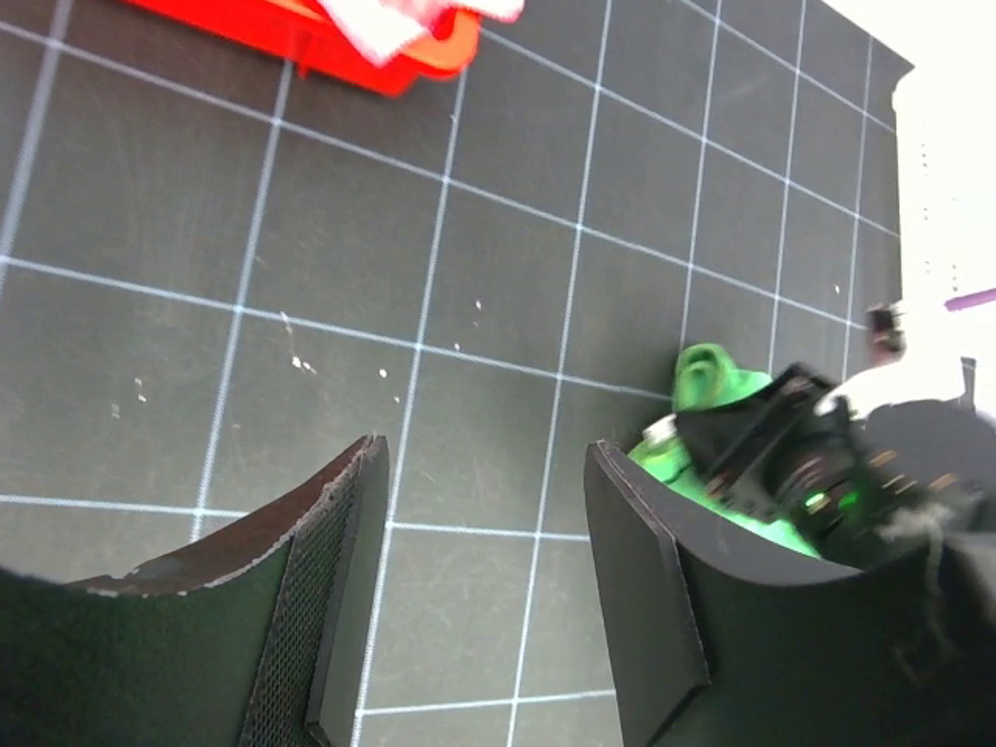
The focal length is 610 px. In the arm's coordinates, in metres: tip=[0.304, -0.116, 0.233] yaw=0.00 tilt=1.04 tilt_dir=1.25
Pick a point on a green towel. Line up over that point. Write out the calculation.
Green towel: at (710, 380)
Where the gripper would land: (306, 438)
Offset right in the image: about 0.289 m
Offset up in the image: about 0.041 m
Image right, in the arm's axes = (cos(yaw), sin(yaw)) = (cos(0.00), sin(0.00)) = (1.000, 0.000)
Image up, in the arm's axes = (-sin(yaw), cos(yaw)) = (0.000, 1.000)
Move = offset right * image right + offset up * image up = 0.289 * (1.000, 0.000) + 0.041 * (0.000, 1.000) = (0.289, 0.041) m
New position = tip + move = (0.304, -0.116) + (0.289, 0.041) = (0.593, -0.075) m
Distance to move = sqrt(0.289^2 + 0.041^2) = 0.292 m
Already lined up (within 0.02 m)? 0.292 >= 0.02, so no
